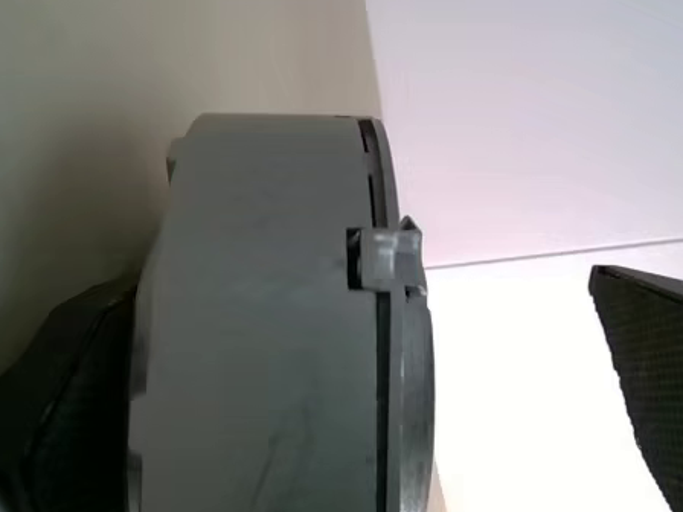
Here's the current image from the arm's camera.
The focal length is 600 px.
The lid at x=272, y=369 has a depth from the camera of 7.0 cm.
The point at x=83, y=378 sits 6.8 cm from the camera.
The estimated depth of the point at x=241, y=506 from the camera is 6.8 cm.
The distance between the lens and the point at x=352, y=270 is 7.5 cm.
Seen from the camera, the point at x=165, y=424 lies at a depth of 6.7 cm.
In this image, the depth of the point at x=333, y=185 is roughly 8.3 cm.
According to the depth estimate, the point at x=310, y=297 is 7.2 cm from the camera.
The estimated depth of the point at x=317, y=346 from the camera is 7.1 cm.
